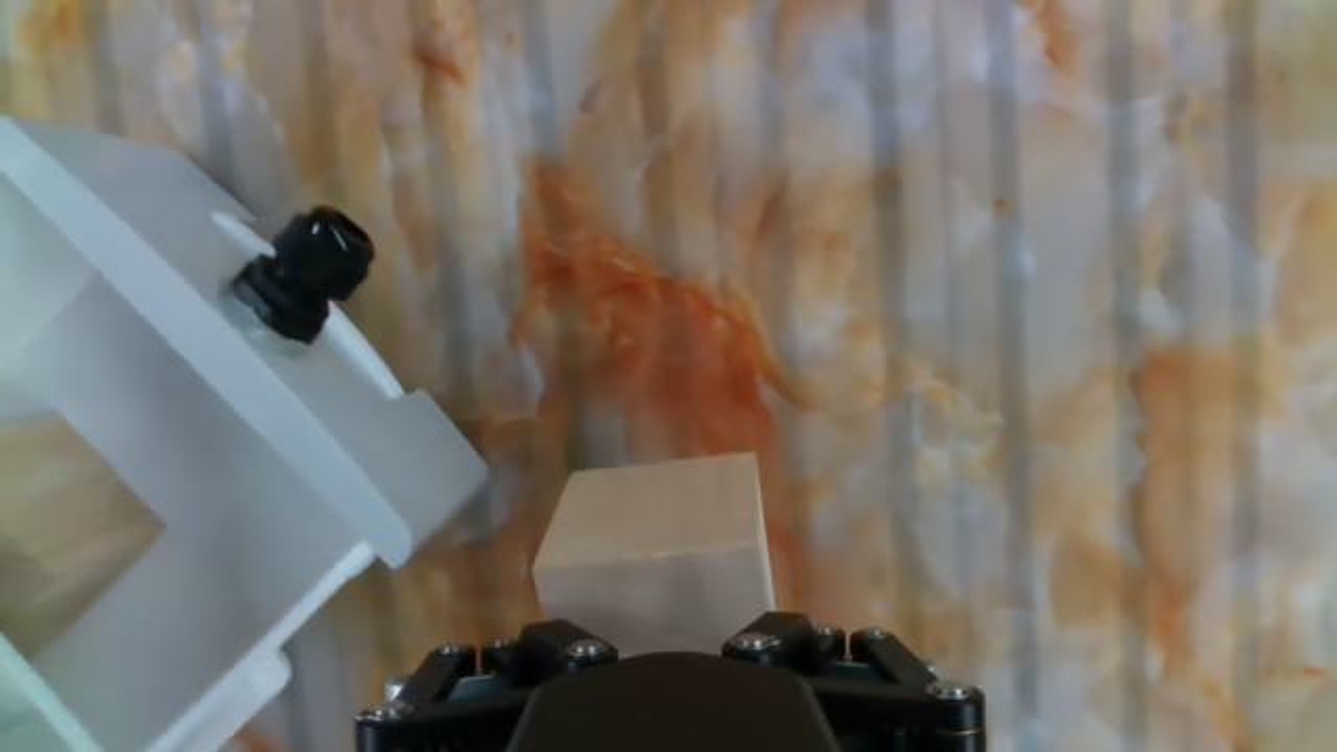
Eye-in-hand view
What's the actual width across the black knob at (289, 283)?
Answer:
24mm
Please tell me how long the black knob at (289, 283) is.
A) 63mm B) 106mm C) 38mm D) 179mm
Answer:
C) 38mm
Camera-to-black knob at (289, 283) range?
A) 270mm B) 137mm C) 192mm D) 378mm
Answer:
A) 270mm
